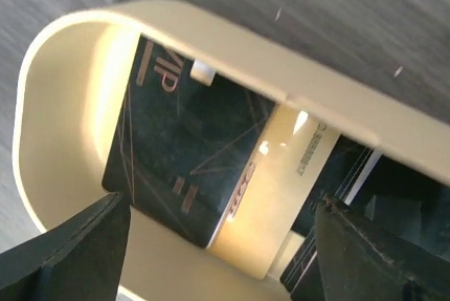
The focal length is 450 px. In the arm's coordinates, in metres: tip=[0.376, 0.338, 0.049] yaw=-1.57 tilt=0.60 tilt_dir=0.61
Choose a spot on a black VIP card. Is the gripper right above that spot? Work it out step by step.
Black VIP card: at (192, 123)
Where the gripper would land: (241, 176)
Error right in the image ≈ -0.019 m
Error up in the image ≈ 0.019 m
Image right, in the arm's axes = (cos(yaw), sin(yaw)) = (cos(-1.57), sin(-1.57)) = (0.001, -1.000)
Image up, in the arm's axes = (-sin(yaw), cos(yaw)) = (1.000, 0.001)
Move = error right · image right + error up · image up = -0.019 · (0.001, -1.000) + 0.019 · (1.000, 0.001) = (0.019, 0.019) m
New position = tip + move = (0.376, 0.338) + (0.019, 0.019) = (0.395, 0.357) m
Length of the move = √(0.019² + 0.019²) = 0.027 m
Lined up (within 0.02 m)? 0.027 ≥ 0.02, so no
